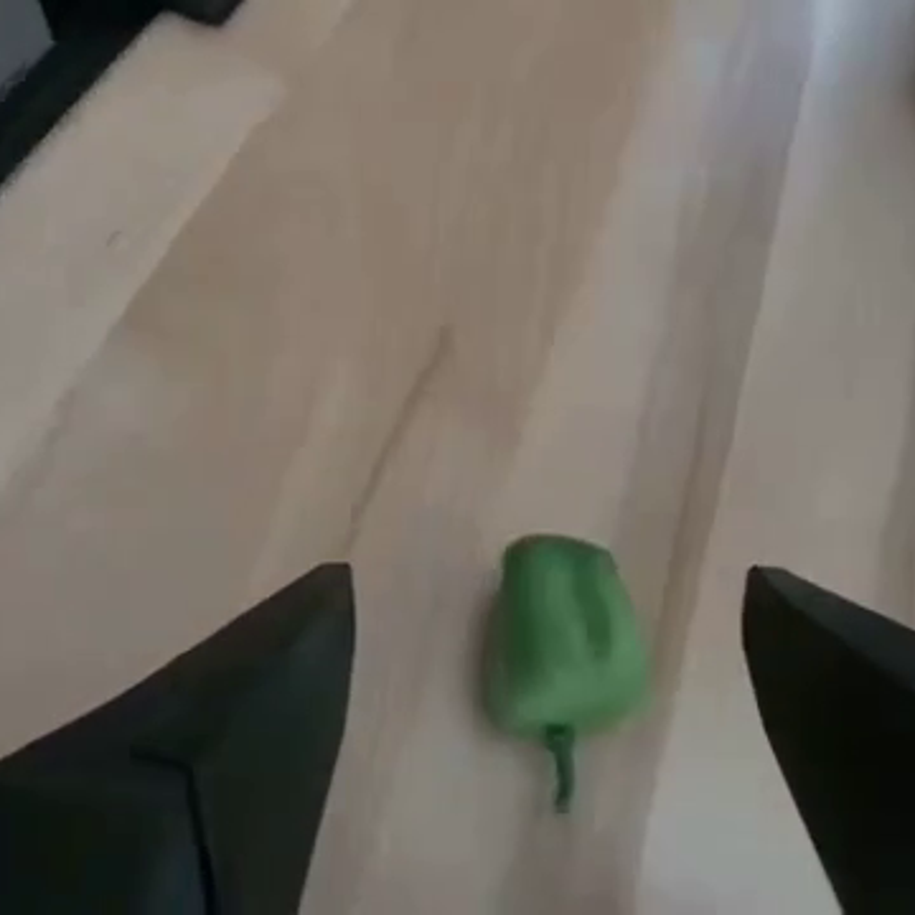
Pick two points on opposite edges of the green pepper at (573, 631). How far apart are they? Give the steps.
True span ≈ 4.0 cm
Edges: (556, 770), (584, 543)
Span in the image = √((584 - 556)² + (770 - 543)²) = 229 px
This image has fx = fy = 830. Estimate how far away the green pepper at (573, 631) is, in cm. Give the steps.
Distance from the camera = focal length · true span / span in the image = 830 · 4.0 / 229 = 14.5 cm
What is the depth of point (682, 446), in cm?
19.1
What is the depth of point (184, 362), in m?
0.18
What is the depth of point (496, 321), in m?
0.20
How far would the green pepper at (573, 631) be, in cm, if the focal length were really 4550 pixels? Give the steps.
Distance from the camera = focal length · true span / span in the image = 4550 · 4.0 / 229 = 79.5 cm
